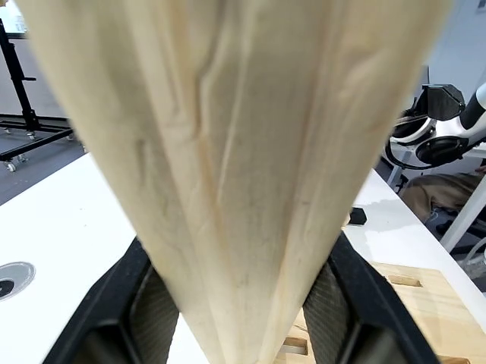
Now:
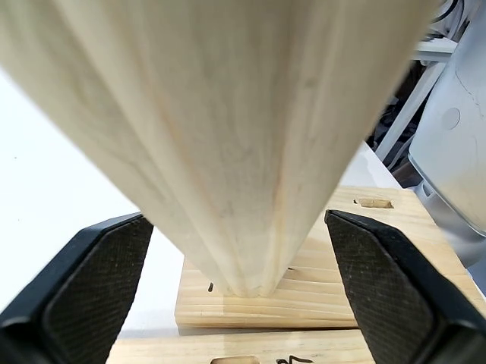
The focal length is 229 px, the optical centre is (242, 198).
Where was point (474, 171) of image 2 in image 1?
out of view
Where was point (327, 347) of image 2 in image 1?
out of view
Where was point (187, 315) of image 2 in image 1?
out of view
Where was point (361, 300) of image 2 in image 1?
on the gripper
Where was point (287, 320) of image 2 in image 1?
out of view
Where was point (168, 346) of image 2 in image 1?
out of view
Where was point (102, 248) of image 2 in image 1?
on the gripper
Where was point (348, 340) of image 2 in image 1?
out of view
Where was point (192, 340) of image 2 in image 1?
out of view
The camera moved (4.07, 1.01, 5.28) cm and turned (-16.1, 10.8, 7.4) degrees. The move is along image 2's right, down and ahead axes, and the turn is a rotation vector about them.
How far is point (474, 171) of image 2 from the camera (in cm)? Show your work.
Same point in image 1: out of view, so can't triangulate
Depth by eye: about 20.2 cm
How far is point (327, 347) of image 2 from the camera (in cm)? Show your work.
Same point in image 1: out of view, so can't triangulate
Depth by eye: about 13.8 cm
